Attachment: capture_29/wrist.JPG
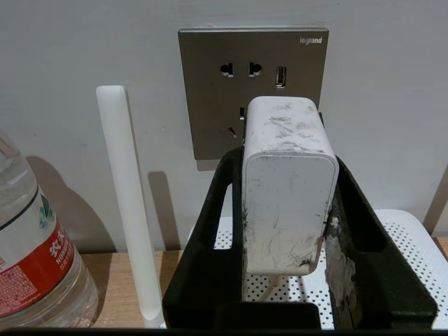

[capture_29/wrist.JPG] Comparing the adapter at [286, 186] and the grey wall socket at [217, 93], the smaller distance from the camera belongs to the adapter.
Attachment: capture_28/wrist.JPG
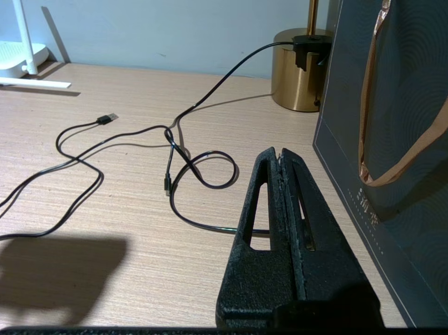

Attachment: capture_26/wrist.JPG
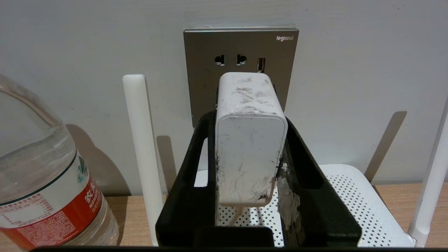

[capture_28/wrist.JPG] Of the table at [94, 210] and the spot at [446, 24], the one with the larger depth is the table at [94, 210].
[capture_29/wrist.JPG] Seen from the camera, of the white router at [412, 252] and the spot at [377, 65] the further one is the white router at [412, 252].
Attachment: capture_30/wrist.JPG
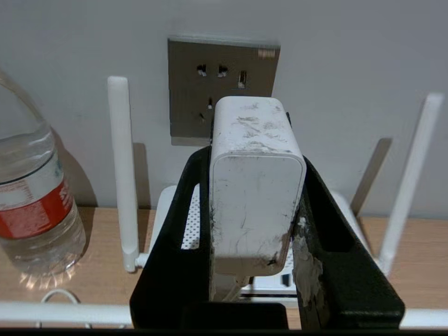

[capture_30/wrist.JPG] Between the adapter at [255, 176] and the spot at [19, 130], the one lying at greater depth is the spot at [19, 130].
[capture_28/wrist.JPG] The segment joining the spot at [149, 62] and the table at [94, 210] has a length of 15.2 inches.
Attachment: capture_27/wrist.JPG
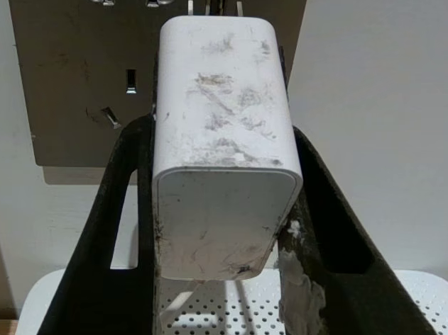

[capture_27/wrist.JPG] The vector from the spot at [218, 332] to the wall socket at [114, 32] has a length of 5.4 inches.
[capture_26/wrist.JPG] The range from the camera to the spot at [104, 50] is 6.9 inches.
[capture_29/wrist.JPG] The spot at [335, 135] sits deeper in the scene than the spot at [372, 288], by 6.0 inches.
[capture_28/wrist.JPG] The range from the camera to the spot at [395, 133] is 9.4 inches.
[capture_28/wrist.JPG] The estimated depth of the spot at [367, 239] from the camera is 12.5 inches.
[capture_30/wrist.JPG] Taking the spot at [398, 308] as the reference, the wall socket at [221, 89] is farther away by 7.3 inches.
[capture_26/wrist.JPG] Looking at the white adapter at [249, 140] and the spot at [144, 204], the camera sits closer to the white adapter at [249, 140].
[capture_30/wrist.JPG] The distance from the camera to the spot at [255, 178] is 3.5 inches.
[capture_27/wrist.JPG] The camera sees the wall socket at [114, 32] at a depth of 5.2 inches.
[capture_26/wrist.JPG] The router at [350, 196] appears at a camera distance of 9.1 inches.
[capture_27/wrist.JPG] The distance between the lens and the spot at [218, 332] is 8.0 inches.
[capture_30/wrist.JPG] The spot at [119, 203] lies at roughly 9.3 inches from the camera.
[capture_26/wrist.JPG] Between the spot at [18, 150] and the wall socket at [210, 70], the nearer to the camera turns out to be the spot at [18, 150].
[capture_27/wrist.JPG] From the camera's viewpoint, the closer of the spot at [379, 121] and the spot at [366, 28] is the spot at [366, 28].
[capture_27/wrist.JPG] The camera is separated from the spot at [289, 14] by 5.3 inches.
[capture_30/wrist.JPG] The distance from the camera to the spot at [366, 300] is 2.5 inches.
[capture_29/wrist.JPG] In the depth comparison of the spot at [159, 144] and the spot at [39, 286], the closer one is the spot at [39, 286].
